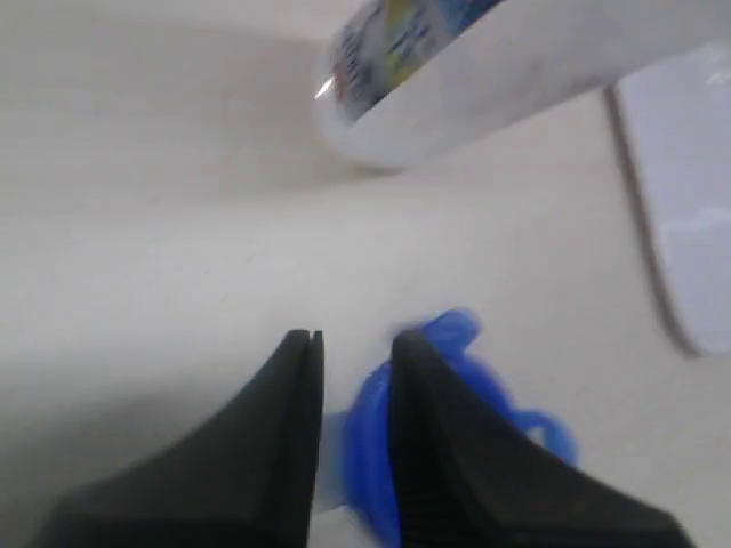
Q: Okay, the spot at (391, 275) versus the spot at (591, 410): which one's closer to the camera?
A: The spot at (391, 275) is closer.
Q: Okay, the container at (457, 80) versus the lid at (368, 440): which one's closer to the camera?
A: The container is closer.
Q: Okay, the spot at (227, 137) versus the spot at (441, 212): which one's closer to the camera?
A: The spot at (227, 137) is closer.
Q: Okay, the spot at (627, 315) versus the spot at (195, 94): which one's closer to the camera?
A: The spot at (195, 94) is closer.
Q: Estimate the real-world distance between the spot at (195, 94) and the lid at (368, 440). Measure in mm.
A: I get 156 millimeters.
